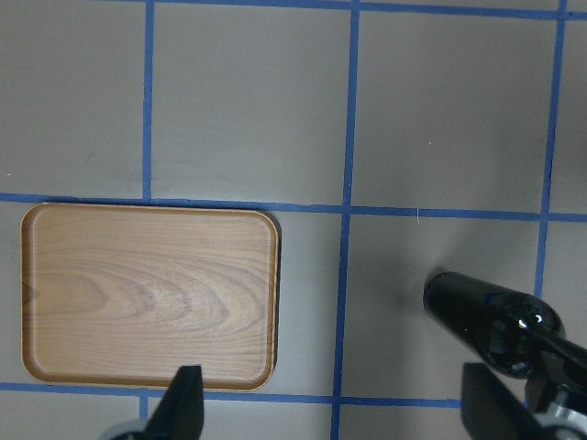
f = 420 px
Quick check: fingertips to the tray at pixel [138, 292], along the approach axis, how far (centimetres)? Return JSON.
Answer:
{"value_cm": 35.6}
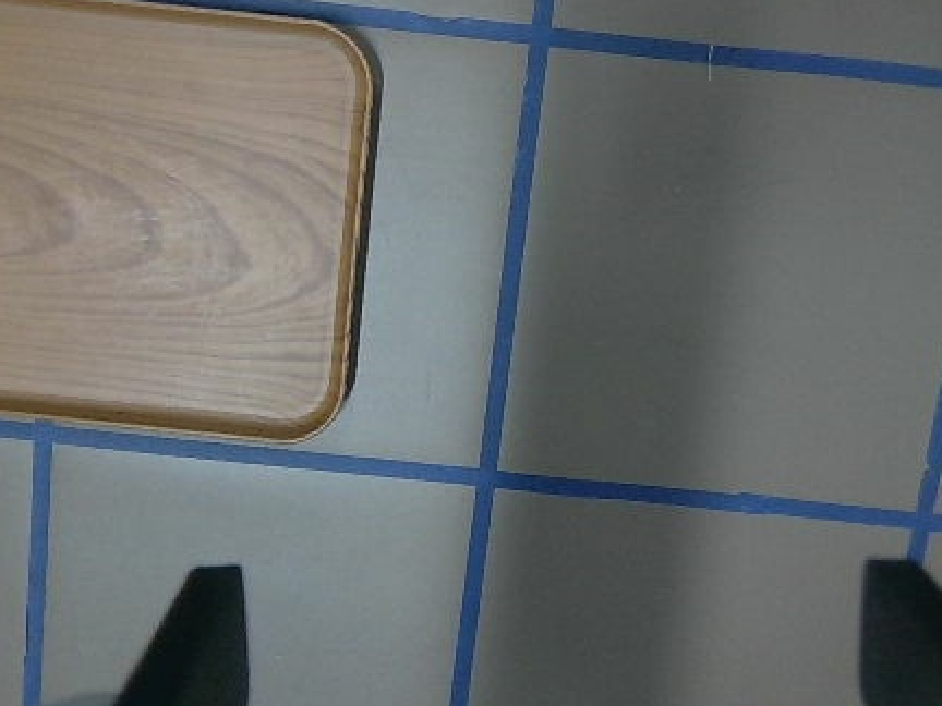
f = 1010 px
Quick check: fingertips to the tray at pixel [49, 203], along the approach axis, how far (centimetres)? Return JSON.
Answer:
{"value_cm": 37.0}
